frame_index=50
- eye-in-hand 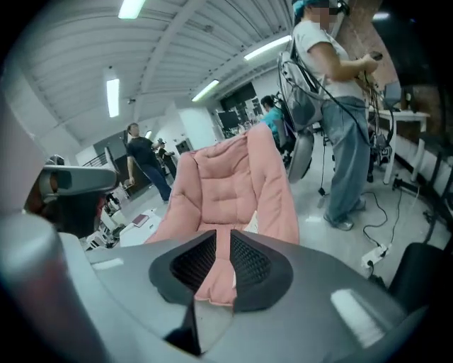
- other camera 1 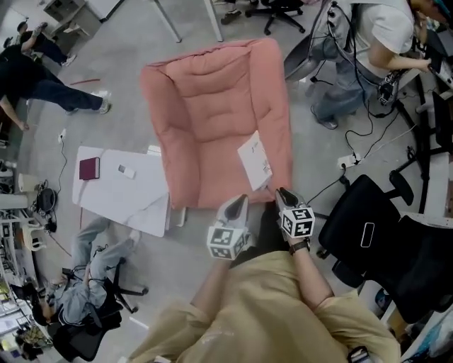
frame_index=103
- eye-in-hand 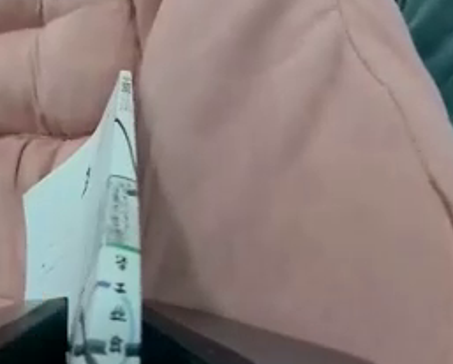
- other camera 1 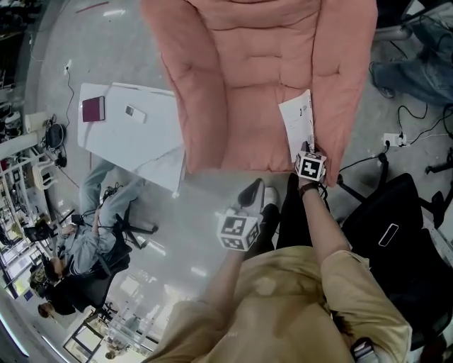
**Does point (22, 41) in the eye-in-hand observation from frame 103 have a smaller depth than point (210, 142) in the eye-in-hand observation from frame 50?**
Yep

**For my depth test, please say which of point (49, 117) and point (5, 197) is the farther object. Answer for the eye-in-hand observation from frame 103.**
Point (49, 117)

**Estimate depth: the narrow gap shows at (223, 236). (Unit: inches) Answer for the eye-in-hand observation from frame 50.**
Approximately 20 inches

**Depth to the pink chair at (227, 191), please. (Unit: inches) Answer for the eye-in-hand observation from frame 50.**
Approximately 24 inches

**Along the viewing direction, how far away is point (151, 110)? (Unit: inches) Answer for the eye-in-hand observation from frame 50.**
Approximately 105 inches

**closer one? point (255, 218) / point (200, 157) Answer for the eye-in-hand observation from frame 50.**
Point (255, 218)

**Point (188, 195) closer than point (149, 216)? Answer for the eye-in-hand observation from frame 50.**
Yep

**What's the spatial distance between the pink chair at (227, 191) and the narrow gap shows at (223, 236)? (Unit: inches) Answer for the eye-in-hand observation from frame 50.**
Approximately 10 inches

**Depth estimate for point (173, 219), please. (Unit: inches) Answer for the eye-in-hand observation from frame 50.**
Approximately 20 inches

